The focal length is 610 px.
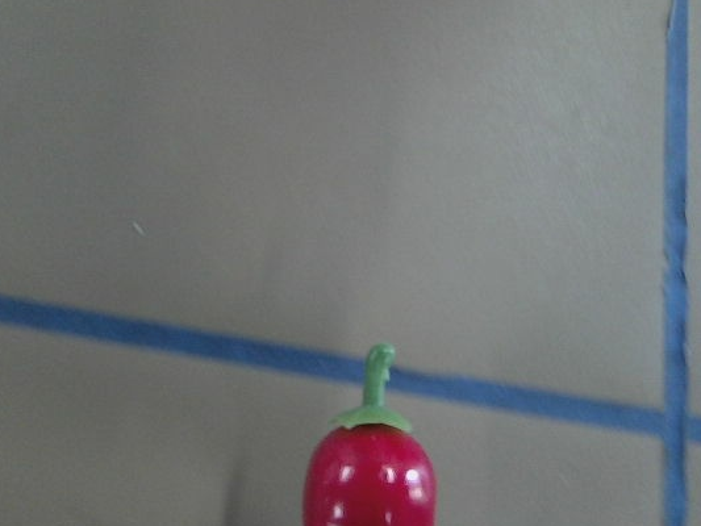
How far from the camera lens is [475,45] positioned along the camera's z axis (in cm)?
26.0

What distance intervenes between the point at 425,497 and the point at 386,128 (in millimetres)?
145

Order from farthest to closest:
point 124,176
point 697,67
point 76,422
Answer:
point 697,67, point 124,176, point 76,422

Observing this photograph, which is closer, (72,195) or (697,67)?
(72,195)

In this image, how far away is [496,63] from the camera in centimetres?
25.9

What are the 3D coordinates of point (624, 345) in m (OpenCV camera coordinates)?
(0.106, 0.032, 0.240)

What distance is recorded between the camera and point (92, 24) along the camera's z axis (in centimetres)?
24.4

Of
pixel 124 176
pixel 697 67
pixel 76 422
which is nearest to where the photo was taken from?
pixel 76 422

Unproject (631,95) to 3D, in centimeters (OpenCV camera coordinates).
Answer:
(11.8, -7.0, 26.3)

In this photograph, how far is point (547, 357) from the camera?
23.6cm

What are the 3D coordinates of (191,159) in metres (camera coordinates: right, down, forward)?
(-0.062, -0.040, 0.237)

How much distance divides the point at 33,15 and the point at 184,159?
0.282ft

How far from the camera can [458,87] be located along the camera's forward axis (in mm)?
255

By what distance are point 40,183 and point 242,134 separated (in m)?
0.079

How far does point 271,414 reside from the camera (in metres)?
0.221

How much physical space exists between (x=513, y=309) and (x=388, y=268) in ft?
0.167

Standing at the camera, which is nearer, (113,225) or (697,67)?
(113,225)

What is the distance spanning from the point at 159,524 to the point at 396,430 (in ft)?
0.315

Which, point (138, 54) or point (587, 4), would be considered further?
point (587, 4)

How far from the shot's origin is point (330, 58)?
0.252 metres

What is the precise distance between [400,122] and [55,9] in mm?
145

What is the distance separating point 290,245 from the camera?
23.4 centimetres

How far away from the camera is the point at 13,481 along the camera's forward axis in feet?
0.679
